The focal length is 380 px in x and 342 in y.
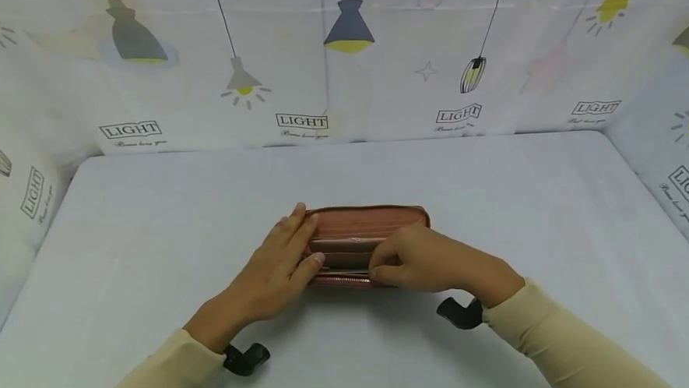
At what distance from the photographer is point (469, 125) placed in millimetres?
733

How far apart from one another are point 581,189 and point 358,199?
1.299 feet

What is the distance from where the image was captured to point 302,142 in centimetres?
73.2

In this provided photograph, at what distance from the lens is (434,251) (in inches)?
15.01

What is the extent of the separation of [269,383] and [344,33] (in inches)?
20.63

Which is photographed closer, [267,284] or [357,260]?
[267,284]

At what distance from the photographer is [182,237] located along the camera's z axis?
0.605m

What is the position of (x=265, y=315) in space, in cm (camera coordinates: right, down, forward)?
(-8.4, 14.4, 40.2)

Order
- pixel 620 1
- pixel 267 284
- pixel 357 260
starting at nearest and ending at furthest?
pixel 267 284 < pixel 357 260 < pixel 620 1

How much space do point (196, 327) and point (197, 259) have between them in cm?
21.0

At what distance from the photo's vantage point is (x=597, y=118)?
756 millimetres

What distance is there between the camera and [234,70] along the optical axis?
601 mm

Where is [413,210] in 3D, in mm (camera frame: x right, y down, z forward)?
(98, 26, 533)

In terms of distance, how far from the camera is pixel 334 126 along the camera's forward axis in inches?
27.26

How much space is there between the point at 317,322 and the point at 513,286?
0.867ft

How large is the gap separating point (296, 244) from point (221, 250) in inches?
7.00

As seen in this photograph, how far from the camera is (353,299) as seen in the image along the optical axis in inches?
20.03

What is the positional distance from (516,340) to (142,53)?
0.623 metres

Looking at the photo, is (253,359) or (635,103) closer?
(253,359)

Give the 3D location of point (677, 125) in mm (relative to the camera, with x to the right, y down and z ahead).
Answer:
(546, -125, 604)

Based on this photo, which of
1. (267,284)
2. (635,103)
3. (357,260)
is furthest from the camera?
(635,103)

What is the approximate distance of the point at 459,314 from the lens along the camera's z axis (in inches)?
15.63

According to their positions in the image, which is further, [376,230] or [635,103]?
[635,103]
